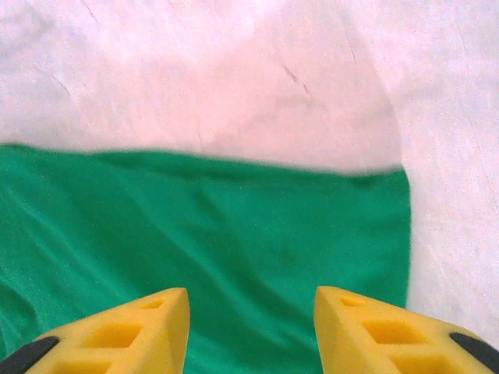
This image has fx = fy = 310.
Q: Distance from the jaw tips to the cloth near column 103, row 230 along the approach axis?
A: 9.1 centimeters.
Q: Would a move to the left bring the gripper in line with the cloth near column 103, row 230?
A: Yes.
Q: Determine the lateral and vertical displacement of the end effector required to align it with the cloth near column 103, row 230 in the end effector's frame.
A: 9.1 centimeters left, then 3.5 centimeters down.
